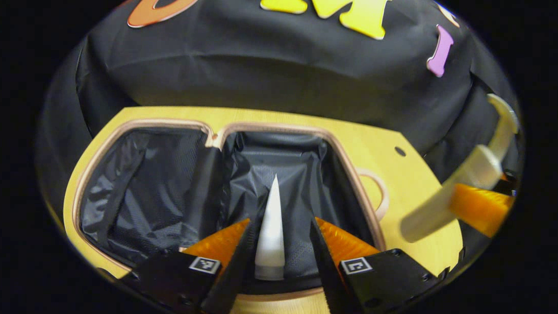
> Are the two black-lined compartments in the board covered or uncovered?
Both compartments are uncovered, so you can see into them.
> Could you work out the distance between the spot at column 176, row 102 and the spot at column 189, row 172 (centimetres)? Leave out the unit.
29.9
> Distance from the spot at column 384, row 68 to the spot at column 301, row 200 (centimetres)? Leave out the unit.
46.1
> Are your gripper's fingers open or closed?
Open
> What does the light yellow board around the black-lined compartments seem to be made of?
Wood
> What is the distance between the spot at column 272, row 123 and the spot located at column 354, row 171, measured point to point (centimetres)? Leave out the unit.
17.4
> the spot located at column 354, row 171 or the spot at column 272, row 123 nearer to camera
spot located at column 354, row 171
